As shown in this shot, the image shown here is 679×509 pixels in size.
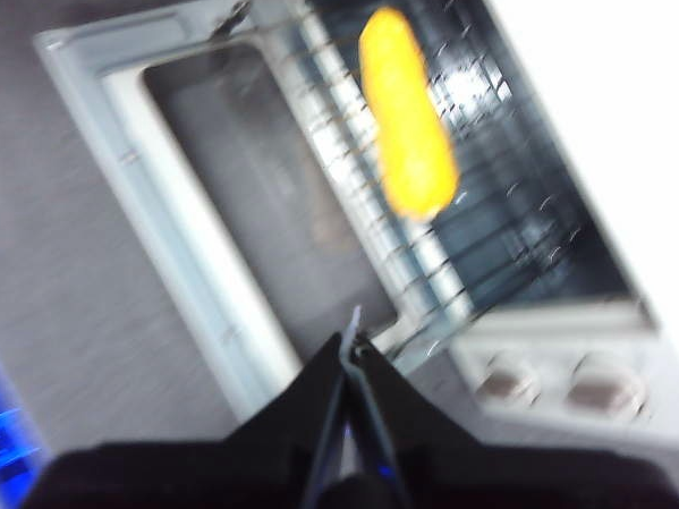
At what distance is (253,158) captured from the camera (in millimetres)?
374

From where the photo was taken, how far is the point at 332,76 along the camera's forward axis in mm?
362

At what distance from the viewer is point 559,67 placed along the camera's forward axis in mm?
223

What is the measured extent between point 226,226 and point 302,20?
0.15 metres

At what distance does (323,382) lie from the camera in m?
0.10

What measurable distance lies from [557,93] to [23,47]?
317 mm

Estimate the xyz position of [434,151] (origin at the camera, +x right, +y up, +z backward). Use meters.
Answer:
(0.058, 0.063, -0.312)

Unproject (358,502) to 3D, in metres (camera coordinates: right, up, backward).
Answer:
(0.003, -0.040, -0.084)

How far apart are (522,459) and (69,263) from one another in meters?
0.32

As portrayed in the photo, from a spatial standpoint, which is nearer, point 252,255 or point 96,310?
point 96,310

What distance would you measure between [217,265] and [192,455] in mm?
265

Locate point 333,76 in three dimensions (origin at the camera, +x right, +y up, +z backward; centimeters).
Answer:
(-0.4, 12.6, -36.1)

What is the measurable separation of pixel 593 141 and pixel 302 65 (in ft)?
0.74

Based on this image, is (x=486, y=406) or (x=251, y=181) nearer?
(x=251, y=181)

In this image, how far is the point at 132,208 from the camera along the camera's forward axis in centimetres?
29.8

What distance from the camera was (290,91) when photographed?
39.0 centimetres

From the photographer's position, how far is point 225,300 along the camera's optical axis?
313mm

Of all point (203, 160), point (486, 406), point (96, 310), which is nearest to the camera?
point (96, 310)

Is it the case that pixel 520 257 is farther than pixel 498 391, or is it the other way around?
pixel 520 257

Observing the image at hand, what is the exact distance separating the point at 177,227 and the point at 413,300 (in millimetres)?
193

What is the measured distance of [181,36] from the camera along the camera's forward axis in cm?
34.3

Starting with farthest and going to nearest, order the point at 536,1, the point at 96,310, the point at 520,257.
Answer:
the point at 520,257, the point at 96,310, the point at 536,1

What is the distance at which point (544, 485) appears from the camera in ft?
0.17
